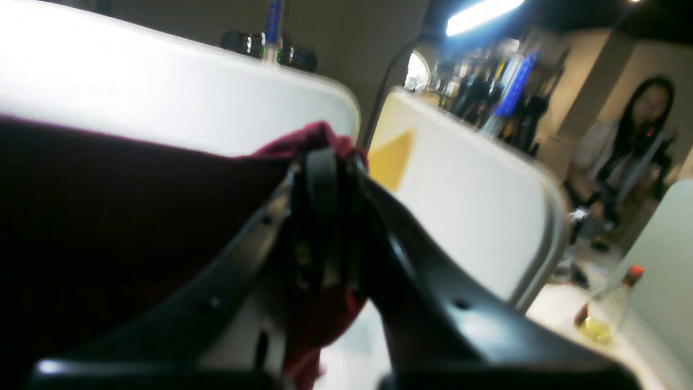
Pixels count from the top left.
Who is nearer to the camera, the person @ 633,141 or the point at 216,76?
point at 216,76
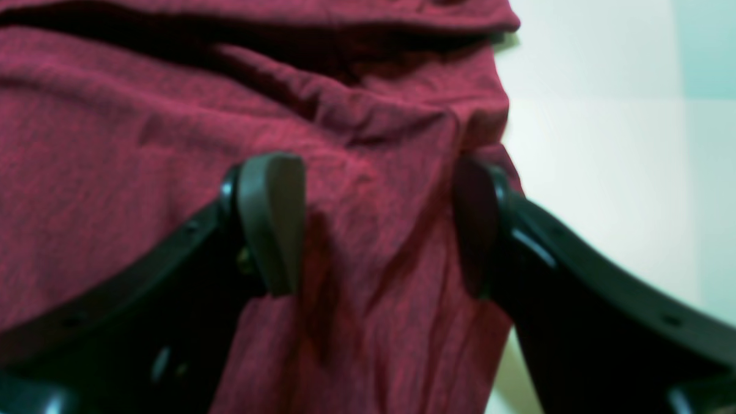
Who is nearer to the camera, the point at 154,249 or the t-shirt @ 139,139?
point at 154,249
